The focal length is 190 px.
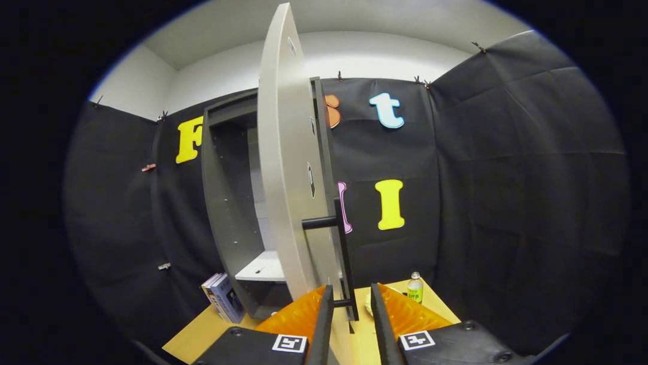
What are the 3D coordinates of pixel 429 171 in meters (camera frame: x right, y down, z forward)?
(0.580, -0.083, 0.955)

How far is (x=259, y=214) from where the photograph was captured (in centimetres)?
75.8

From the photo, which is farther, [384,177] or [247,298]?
[384,177]

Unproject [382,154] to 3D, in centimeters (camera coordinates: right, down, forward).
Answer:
(30.1, -17.2, 96.1)

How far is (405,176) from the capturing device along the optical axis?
959mm

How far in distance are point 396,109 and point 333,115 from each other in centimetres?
35.2

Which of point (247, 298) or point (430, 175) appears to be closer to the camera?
point (247, 298)

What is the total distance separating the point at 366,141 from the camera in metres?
0.962

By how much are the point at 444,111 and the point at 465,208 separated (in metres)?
0.655

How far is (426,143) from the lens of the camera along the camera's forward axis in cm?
95.6

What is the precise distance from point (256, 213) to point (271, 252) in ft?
0.621

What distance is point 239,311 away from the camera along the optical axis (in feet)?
1.994

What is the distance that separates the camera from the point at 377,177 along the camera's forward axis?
3.153ft

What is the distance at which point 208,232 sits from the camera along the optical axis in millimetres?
858

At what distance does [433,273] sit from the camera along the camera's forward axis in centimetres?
93.5

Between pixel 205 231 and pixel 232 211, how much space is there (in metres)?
0.463

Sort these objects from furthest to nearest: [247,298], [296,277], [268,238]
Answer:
[268,238], [247,298], [296,277]

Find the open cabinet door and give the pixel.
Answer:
[288, 159]
